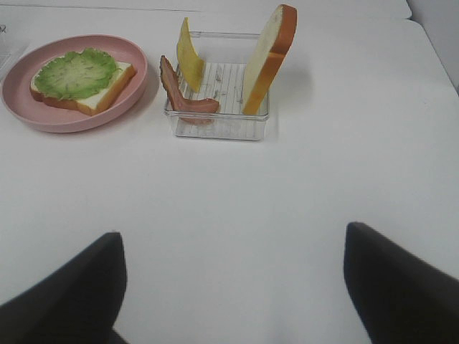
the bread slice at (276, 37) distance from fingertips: 353 millimetres
